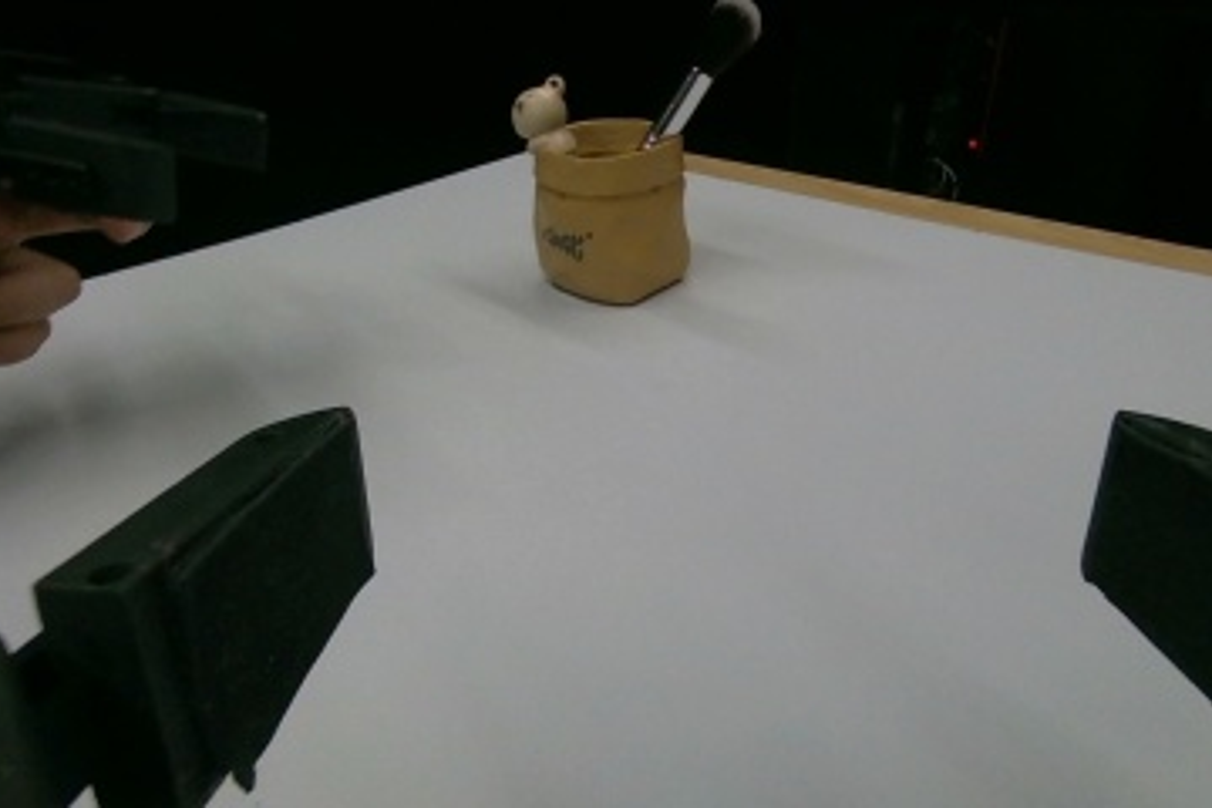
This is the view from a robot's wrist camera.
**What gripper opening do I need for the cup at (607, 220)?
Options: 7.4 cm | 22.6 cm | 10.7 cm | 15.6 cm**
7.4 cm

**If I drew a straight line from the cup at (607, 220) to the makeup brush at (712, 58), how long would it be?
Options: 28.3 cm | 8.9 cm | 15.9 cm**
8.9 cm

**At what distance from the camera does the cup at (607, 220) appear?
Options: 35.4 cm | 62.3 cm | 193.1 cm | 109.7 cm**
35.4 cm

